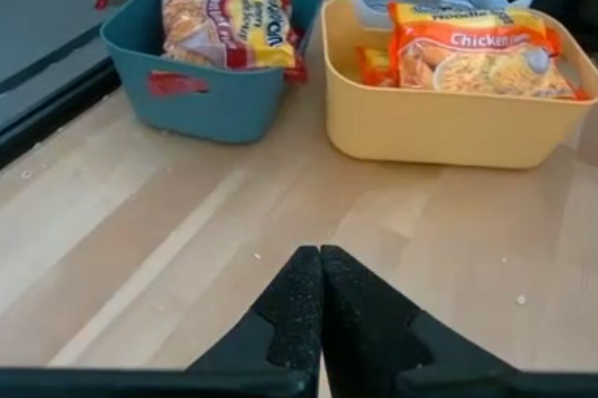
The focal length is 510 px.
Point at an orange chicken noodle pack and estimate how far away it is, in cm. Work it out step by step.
Location: (476, 52)
Edge pixels: (390, 47), (557, 54)
Span in pixels = √((557 - 390)² + (54 - 47)²) = 167 px
Physical span ≈ 12.8 cm
Distance from the camera = focal length · physical span / span in pixels = 510 · 12.8 / 167 = 39.1 cm
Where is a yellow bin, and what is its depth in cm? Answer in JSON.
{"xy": [391, 124], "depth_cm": 38.1}
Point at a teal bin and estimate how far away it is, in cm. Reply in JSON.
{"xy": [195, 100], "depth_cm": 38.4}
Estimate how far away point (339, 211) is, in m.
0.38
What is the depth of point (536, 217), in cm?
38.3
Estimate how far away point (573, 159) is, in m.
0.43
